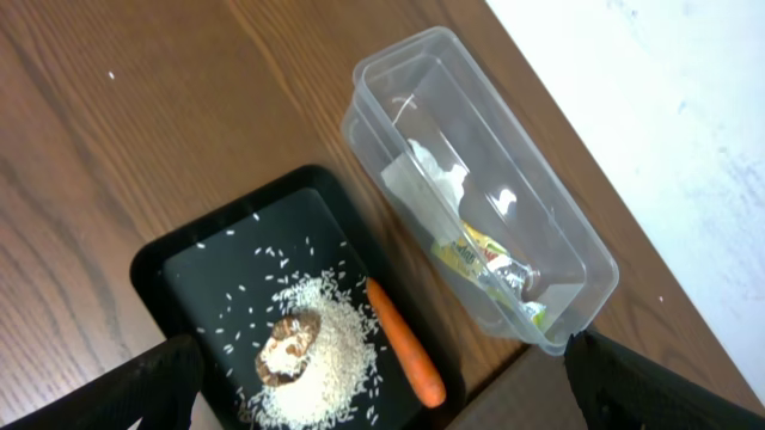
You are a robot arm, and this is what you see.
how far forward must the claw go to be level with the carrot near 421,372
7.6 inches.
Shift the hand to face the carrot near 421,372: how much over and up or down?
Go 1.4 inches right and 8.8 inches down.
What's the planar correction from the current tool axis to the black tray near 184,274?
It's 6.9 inches left and 4.9 inches down in the gripper's frame.
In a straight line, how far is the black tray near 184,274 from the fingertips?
About 11.9 inches from the black tray near 184,274.
